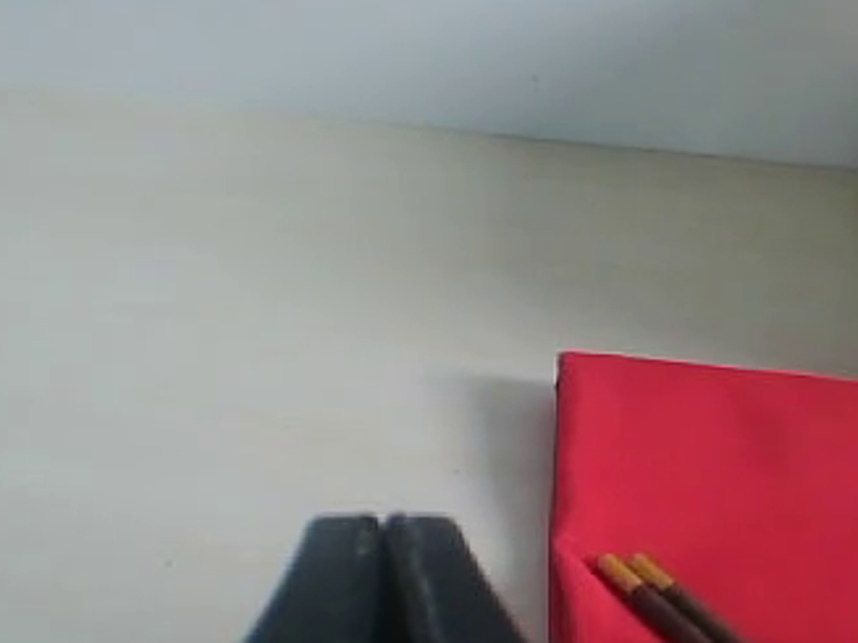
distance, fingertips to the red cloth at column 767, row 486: 32 cm
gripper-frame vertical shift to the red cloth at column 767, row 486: down by 14 cm
